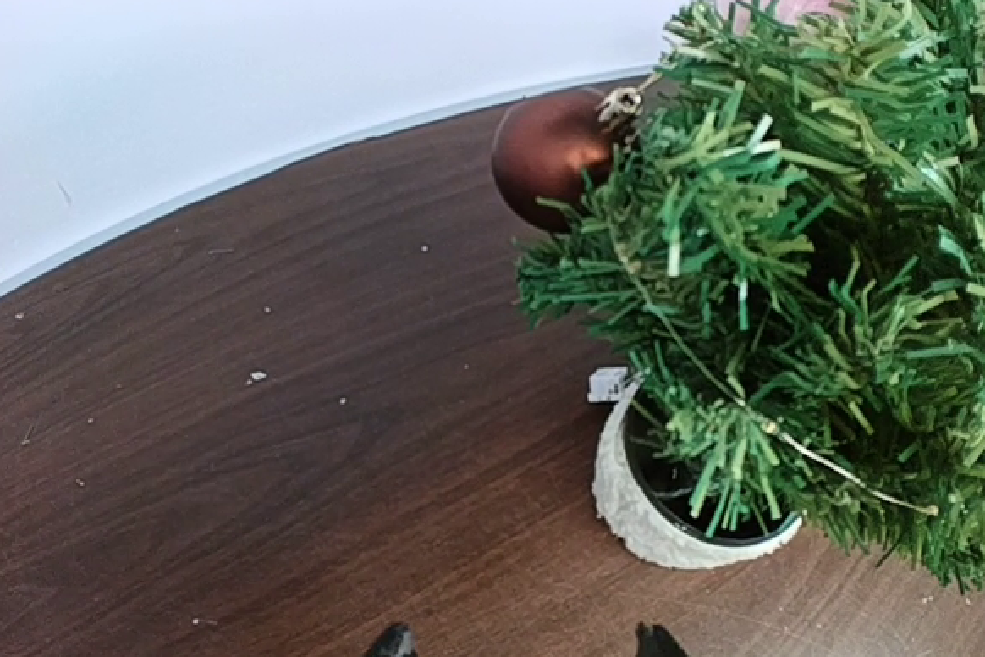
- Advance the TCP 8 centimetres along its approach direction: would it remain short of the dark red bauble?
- Yes.
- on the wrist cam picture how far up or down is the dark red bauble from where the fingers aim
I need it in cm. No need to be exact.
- 8 centimetres up.
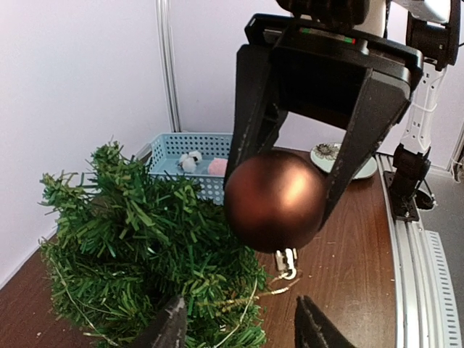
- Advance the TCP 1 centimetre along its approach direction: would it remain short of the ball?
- Yes.
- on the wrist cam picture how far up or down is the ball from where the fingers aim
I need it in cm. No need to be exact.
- 4 centimetres up.
